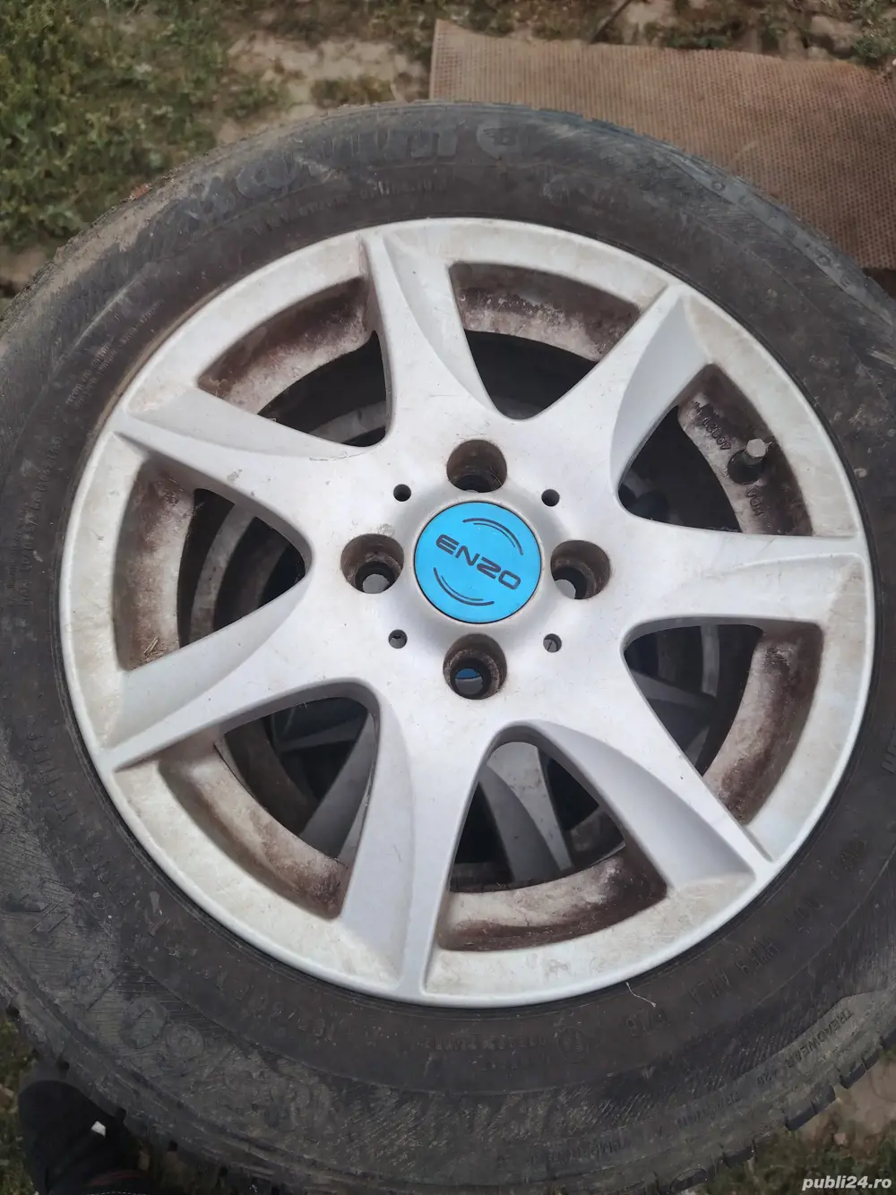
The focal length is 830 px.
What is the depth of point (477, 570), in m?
0.391
